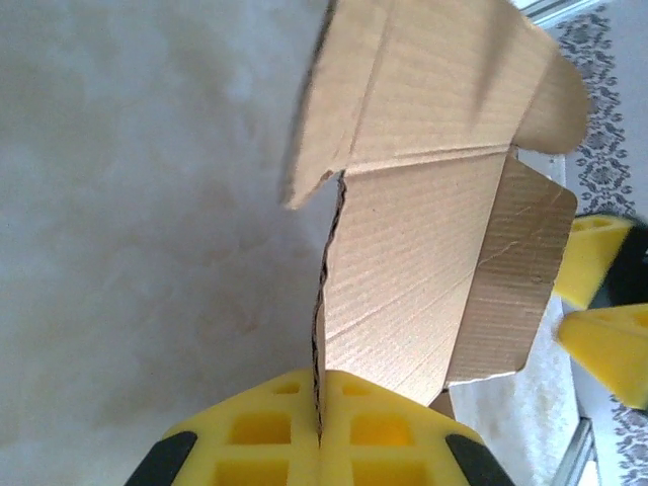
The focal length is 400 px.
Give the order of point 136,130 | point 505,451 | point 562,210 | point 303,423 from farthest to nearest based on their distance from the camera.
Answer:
point 505,451 → point 562,210 → point 136,130 → point 303,423

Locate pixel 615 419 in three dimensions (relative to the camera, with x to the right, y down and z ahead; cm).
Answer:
(52.3, 30.5, 69.2)

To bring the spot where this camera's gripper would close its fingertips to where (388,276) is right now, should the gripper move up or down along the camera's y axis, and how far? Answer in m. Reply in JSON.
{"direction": "up", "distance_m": 0.024}

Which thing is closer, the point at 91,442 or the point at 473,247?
the point at 91,442

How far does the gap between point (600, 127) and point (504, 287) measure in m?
0.614

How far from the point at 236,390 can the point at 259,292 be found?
5.3 centimetres

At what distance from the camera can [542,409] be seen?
1.769ft

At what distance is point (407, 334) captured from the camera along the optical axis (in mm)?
160

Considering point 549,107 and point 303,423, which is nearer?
point 303,423

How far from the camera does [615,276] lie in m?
0.227

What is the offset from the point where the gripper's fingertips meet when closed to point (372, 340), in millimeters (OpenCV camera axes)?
(18, -3, 40)

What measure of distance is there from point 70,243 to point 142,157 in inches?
1.96

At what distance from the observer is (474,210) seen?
0.180m

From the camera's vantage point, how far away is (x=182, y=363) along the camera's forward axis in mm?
186

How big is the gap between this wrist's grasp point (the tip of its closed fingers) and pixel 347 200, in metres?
0.046

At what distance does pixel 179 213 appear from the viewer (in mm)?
192

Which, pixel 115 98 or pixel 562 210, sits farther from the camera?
pixel 562 210

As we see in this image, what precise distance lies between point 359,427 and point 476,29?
0.106 m

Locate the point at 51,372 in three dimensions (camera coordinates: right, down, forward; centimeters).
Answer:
(-10.1, 4.8, 14.9)

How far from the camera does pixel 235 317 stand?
8.23 inches

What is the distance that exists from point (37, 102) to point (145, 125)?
4.2 cm

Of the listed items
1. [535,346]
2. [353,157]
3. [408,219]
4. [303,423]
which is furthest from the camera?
[535,346]

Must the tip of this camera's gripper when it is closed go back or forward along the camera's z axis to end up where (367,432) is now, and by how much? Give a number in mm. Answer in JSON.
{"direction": "back", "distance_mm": 22}

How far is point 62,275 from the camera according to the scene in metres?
0.155

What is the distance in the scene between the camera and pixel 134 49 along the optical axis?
0.601 feet

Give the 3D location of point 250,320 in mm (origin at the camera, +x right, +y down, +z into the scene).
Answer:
(-36, 40, 216)

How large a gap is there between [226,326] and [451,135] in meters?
0.141
